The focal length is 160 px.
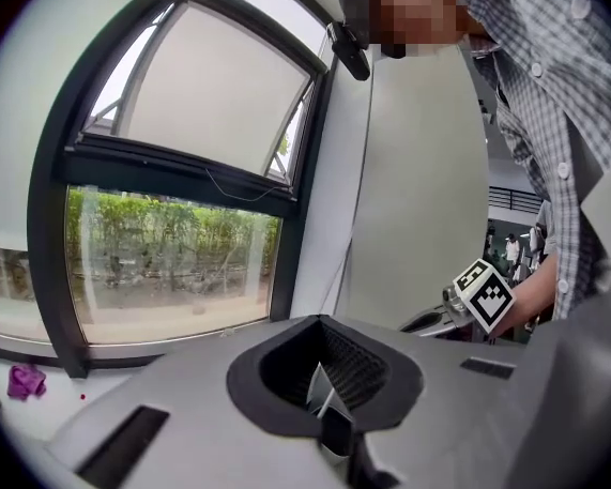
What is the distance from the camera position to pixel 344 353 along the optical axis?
73mm

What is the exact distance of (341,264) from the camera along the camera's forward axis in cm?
59.1

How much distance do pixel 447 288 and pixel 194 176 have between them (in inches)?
27.10

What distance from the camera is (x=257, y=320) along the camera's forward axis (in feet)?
2.707

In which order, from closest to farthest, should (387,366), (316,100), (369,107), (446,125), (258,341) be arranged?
(387,366) < (258,341) < (446,125) < (369,107) < (316,100)

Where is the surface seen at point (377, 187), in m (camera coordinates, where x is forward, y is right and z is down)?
(0.507, 0.246, -0.196)

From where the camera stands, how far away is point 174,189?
1.363 feet

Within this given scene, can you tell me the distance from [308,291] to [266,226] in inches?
14.98

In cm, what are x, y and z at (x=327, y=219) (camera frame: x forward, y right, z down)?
(65.2, 9.2, -10.1)

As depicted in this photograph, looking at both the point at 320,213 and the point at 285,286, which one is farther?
the point at 285,286

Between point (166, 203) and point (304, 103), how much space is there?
2.712 feet

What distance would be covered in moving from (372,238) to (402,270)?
14.3 cm

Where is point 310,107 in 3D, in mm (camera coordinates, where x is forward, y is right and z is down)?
(660, 19, -687)

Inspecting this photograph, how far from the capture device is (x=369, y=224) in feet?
1.724

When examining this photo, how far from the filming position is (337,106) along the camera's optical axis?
2.076 feet

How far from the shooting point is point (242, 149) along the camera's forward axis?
656mm

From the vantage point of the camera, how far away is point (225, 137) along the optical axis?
0.586 metres

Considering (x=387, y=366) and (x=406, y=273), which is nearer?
(x=387, y=366)

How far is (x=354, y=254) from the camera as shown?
560 millimetres

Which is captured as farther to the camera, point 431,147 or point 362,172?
point 362,172

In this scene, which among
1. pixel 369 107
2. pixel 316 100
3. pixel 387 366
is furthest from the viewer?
pixel 316 100

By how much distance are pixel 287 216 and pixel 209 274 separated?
1.430ft

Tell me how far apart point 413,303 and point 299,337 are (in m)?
0.480
